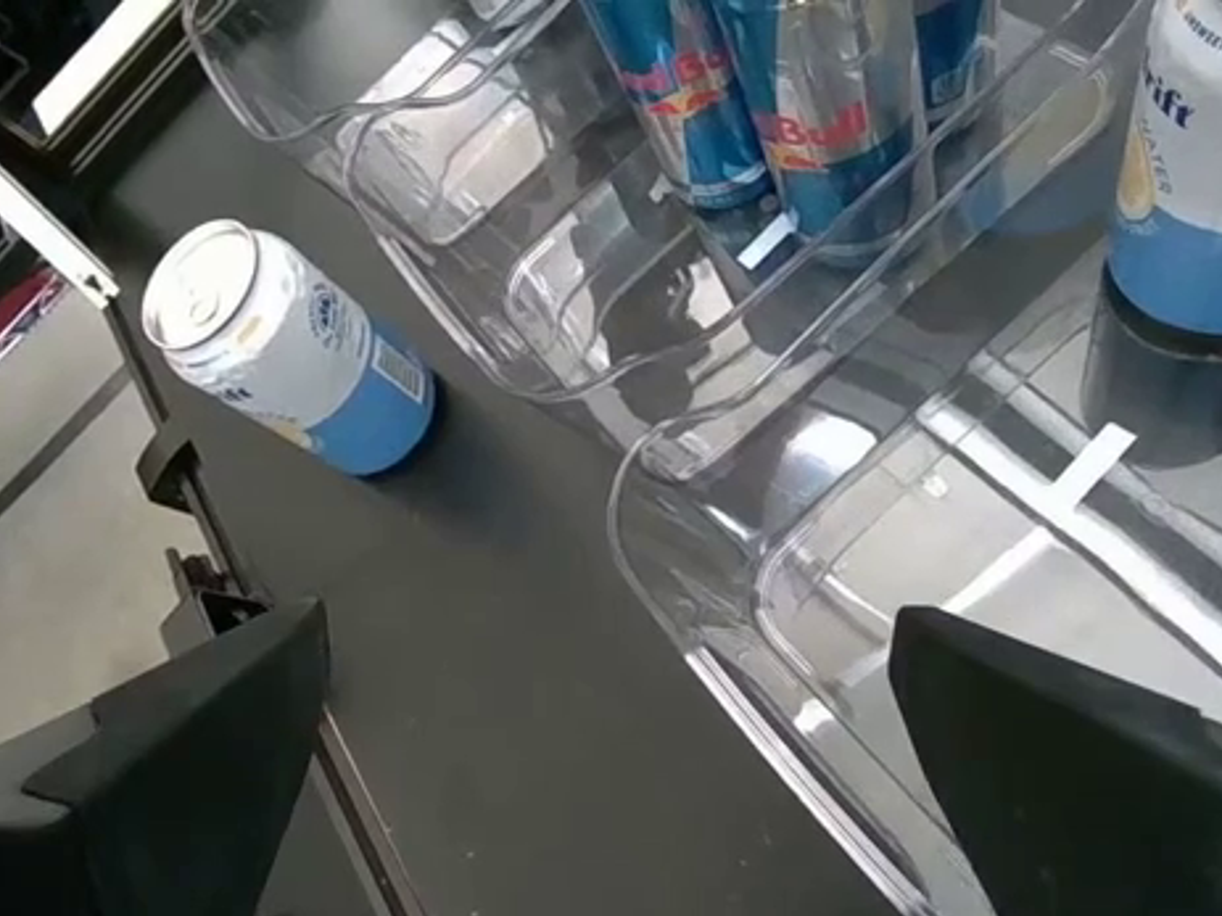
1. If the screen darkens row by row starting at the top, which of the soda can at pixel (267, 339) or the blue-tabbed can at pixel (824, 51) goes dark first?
the blue-tabbed can
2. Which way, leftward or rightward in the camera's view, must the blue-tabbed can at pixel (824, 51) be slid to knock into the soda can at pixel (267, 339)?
leftward
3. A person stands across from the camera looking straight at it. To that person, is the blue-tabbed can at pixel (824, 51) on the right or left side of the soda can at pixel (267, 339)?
left
